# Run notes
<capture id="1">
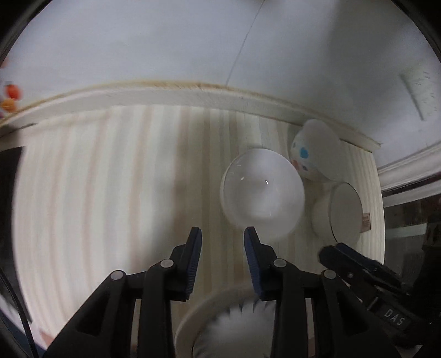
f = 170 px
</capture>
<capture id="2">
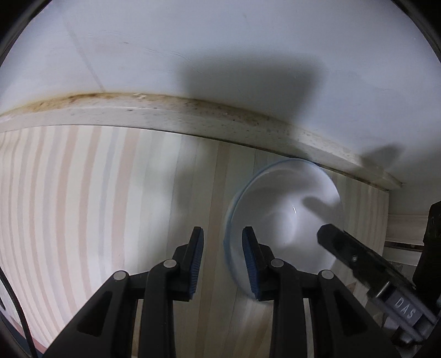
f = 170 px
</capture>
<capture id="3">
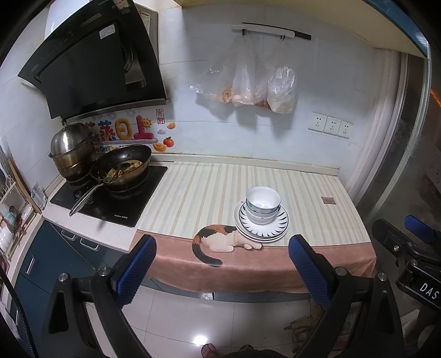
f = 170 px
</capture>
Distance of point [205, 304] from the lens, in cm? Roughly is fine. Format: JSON {"result_cm": 99}
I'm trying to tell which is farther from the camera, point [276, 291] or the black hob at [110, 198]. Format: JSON {"result": "point [276, 291]"}
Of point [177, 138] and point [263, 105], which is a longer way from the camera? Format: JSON {"result": "point [177, 138]"}
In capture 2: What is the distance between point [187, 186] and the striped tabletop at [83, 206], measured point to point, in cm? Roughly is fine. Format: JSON {"result_cm": 13}
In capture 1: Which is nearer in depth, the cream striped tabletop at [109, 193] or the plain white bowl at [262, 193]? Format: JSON {"result": "cream striped tabletop"}
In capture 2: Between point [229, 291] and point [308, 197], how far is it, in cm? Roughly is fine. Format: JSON {"result_cm": 14}
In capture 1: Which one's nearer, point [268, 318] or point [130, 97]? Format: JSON {"result": "point [268, 318]"}
